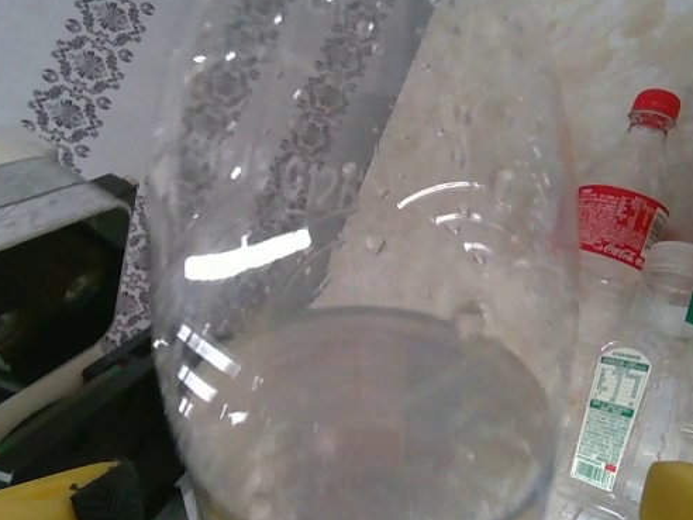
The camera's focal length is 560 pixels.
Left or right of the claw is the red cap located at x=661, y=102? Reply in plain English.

In this image, the red cap located at x=661, y=102 sits on the gripper's right.

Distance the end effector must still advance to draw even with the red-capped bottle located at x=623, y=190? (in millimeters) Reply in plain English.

Measured along the approach axis, the fingertips are short of the red-capped bottle located at x=623, y=190 by 270 mm.

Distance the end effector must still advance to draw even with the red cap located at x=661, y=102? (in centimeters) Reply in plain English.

Along the gripper's pointing direction, the red cap located at x=661, y=102 lies ahead of the fingertips by 31.5 cm.

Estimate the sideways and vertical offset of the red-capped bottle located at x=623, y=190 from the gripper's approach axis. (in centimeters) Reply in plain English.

To center the red-capped bottle located at x=623, y=190 on the tool axis, the gripper moves 15.0 cm to the right and 2.8 cm down.

